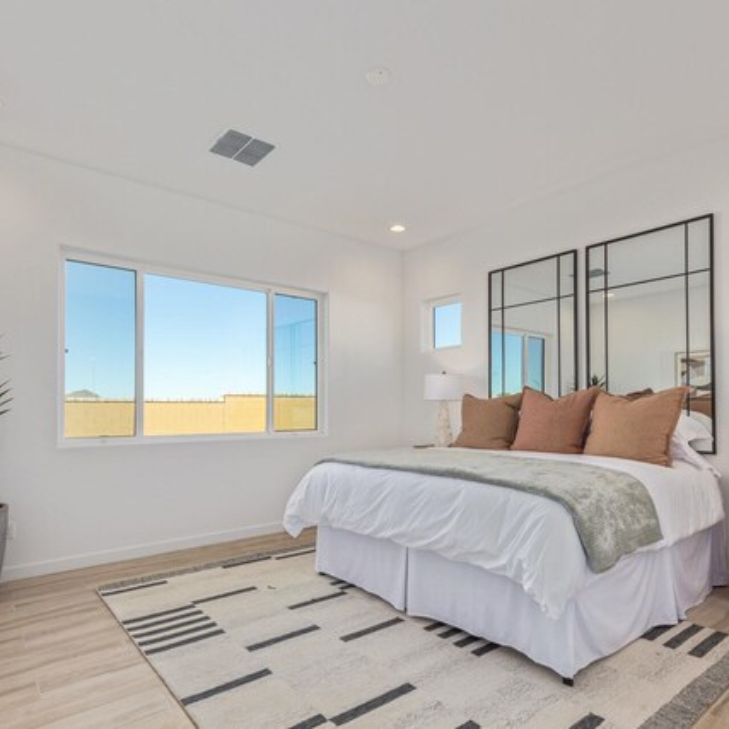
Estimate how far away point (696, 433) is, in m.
3.262
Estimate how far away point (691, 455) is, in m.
3.105
